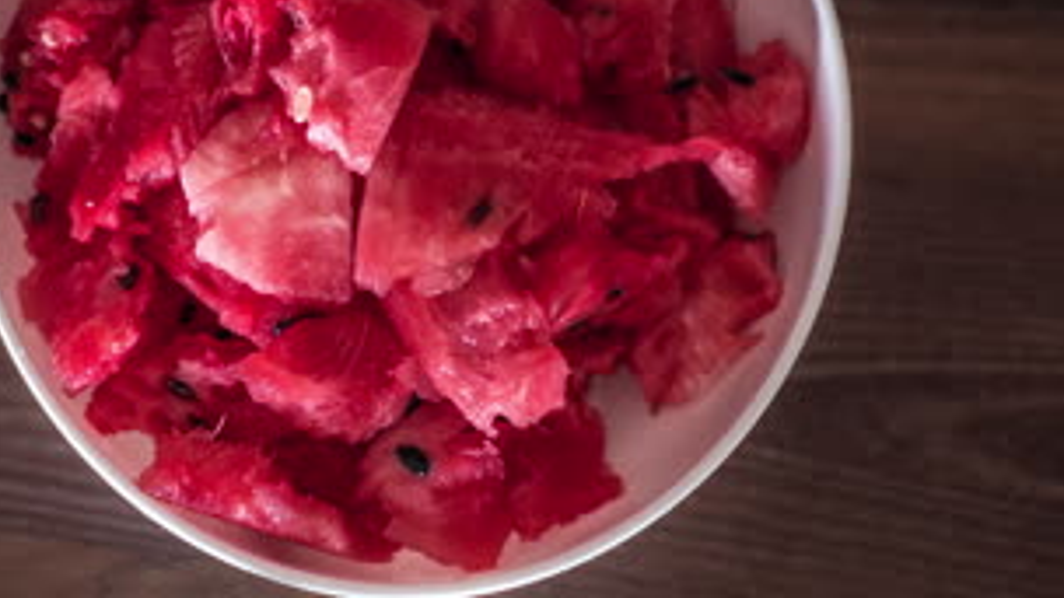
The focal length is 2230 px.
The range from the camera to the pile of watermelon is 0.478 m.
